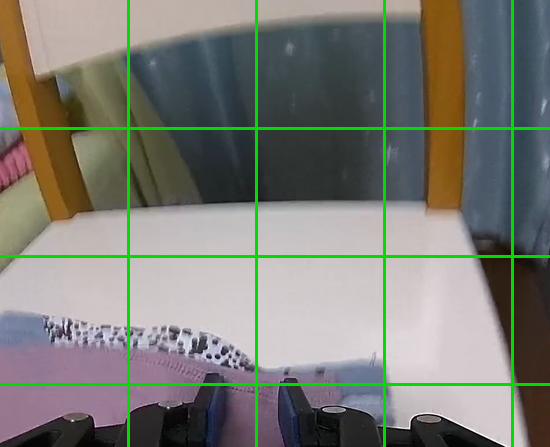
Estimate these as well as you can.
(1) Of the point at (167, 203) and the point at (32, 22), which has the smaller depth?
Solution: point at (32, 22)
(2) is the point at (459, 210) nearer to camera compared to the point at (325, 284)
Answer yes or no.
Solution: no
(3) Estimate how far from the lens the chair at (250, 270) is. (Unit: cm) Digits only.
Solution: 27.6
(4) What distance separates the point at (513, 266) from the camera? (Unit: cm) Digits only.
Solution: 82.7
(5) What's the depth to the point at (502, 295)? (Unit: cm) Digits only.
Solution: 76.9
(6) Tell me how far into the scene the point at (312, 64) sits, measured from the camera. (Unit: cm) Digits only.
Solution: 70.9
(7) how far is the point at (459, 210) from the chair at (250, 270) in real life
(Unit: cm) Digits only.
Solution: 16.3
